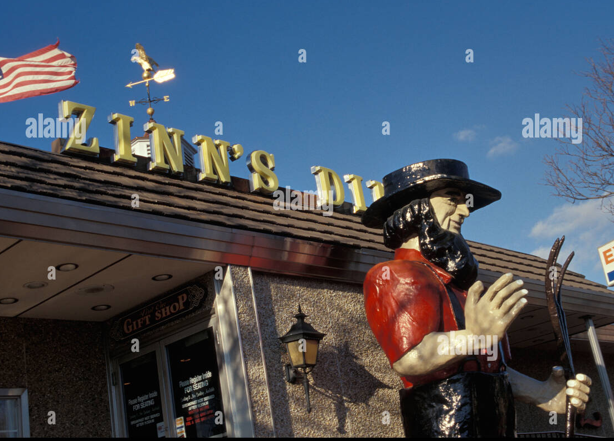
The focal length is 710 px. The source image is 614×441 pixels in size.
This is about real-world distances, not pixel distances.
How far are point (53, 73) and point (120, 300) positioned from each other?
3405 mm

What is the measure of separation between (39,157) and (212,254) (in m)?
1.98

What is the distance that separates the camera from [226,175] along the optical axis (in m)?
8.84

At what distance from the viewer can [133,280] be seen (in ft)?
23.1

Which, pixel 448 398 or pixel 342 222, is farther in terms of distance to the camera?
pixel 342 222

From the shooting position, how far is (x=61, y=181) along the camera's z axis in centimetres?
632

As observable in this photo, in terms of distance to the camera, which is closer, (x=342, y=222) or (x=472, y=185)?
(x=472, y=185)

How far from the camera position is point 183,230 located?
6513 mm

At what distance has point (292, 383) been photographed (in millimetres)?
6953

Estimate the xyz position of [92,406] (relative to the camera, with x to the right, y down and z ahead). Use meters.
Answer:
(-2.33, 2.02, 7.66)

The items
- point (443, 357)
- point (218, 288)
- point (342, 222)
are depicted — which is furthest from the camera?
point (342, 222)

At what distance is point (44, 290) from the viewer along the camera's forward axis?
6867 millimetres

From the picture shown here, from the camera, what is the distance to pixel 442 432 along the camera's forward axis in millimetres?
5011

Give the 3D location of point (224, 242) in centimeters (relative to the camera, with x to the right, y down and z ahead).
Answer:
(-80, 21, 686)

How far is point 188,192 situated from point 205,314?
1.40m

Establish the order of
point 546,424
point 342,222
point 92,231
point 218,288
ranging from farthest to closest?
point 546,424 → point 342,222 → point 218,288 → point 92,231

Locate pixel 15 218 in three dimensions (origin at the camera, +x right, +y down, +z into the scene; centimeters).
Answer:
(-225, -1, 546)

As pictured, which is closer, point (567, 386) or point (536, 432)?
point (567, 386)

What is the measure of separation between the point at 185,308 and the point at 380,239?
9.92 ft

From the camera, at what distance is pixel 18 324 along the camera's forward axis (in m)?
7.43

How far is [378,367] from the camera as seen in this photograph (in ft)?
25.5

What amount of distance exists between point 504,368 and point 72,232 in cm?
359

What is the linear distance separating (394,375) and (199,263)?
2.63 m
